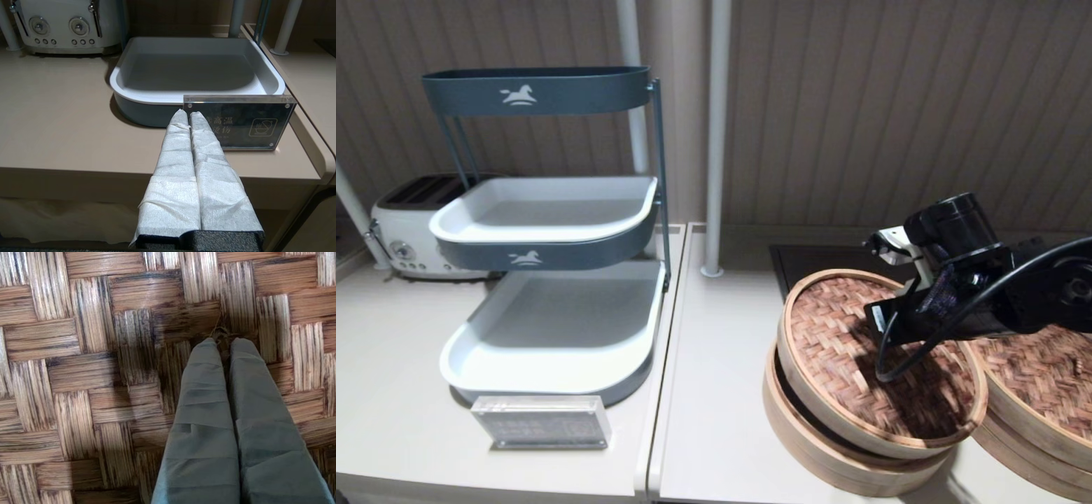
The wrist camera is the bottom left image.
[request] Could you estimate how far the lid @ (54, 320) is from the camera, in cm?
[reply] 14.9
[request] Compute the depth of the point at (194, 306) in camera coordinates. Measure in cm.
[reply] 14.6
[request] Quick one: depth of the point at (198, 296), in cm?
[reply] 14.5
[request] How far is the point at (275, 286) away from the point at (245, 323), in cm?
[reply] 2.0
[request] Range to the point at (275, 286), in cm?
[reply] 14.6
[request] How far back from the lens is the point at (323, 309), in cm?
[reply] 15.1
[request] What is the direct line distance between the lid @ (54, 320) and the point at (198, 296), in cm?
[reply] 5.9
